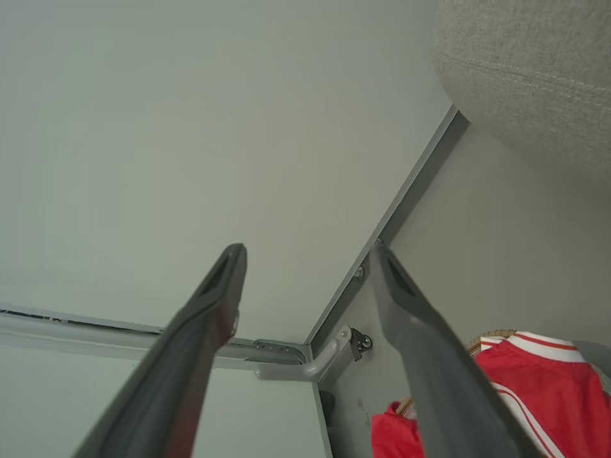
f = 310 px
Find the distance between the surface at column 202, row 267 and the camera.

74.9 centimeters

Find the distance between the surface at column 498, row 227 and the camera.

56.1 centimeters

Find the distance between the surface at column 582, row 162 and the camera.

20.3 centimeters

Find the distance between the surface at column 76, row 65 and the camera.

48.1 centimeters

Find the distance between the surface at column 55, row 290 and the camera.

70.3 centimeters

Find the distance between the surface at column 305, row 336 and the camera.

96.1 centimeters

